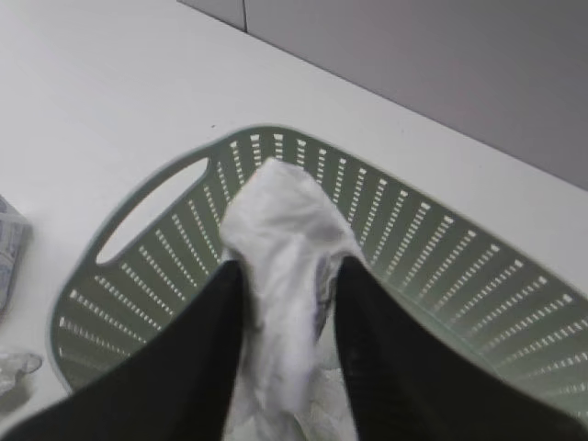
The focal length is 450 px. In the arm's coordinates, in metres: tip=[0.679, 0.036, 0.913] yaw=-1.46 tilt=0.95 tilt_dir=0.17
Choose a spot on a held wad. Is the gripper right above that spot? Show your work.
Held wad: pixel (286, 277)
Going straight down, the gripper lands at: (291, 298)
Gap right in the picture ≈ -0.001 m
Gap up in the picture ≈ 0.004 m
Picture right, in the arm's axes = (cos(yaw), sin(yaw)) = (cos(-1.46), sin(-1.46)) = (0.111, -0.994)
Picture up, in the arm's axes = (-sin(yaw), cos(yaw)) = (0.994, 0.111)
Move = gap right · picture right + gap up · picture up = -0.001 · (0.111, -0.994) + 0.004 · (0.994, 0.111) = (0.004, 0.001) m
Target = tip + move = (0.679, 0.036) + (0.004, 0.001) = (0.683, 0.037) m
Distance to move = √(0.004² + 0.001²) = 0.004 m
Lined up (within 0.02 m)? 0.004 < 0.02, so yes
